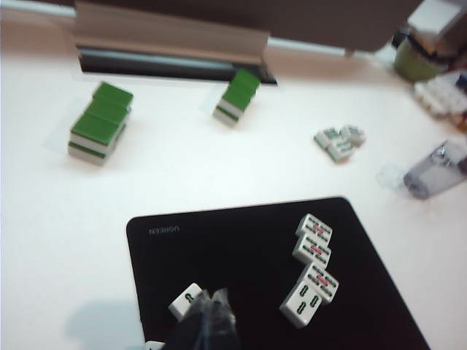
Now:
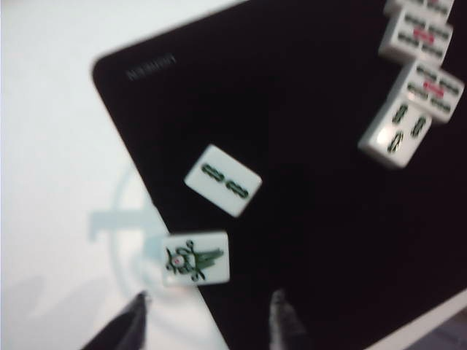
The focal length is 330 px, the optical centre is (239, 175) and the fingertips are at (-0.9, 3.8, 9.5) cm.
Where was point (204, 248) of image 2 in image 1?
out of view
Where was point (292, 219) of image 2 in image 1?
out of view
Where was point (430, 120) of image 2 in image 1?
[321, 298]
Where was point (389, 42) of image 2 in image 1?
[297, 249]
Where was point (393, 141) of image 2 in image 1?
[300, 306]
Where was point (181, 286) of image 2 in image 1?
out of view
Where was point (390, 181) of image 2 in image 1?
[297, 336]
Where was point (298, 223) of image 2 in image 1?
out of view
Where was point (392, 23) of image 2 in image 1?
[300, 240]
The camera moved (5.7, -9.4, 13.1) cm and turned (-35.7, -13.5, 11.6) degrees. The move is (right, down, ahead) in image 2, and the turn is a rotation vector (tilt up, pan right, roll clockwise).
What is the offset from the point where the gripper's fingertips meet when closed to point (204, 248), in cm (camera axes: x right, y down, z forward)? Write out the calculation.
Match in image 1: out of view, so can't triangulate
Depth ≈ 21.7 cm
Right of the camera = (x - centre x) · depth / focal length = (204 - 239) · 21.7 / 330 = -2.3 cm
Down from the camera = (y - centre y) · depth / focal length = (248 - 175) · 21.7 / 330 = 4.8 cm
Offset = (right, down, depth) - fingertips = (-2.3, 4.8, 21.7) - (-0.9, 3.8, 9.5) = (-1.4, 1.0, 12.2) cm
Between the fingers? no
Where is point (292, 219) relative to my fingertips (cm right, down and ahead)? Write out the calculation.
Match in image 1: out of view, so can't triangulate
Depth ≈ 24.8 cm
Right of the camera = (x - centre x) · depth / focal length = (292 - 239) · 24.8 / 330 = 4.0 cm
Down from the camera = (y - centre y) · depth / focal length = (219 - 175) · 24.8 / 330 = 3.3 cm
Offset = (right, down, depth) - fingertips = (4.0, 3.3, 24.8) - (-0.9, 3.8, 9.5) = (4.9, -0.5, 15.3) cm
Between the fingers? no
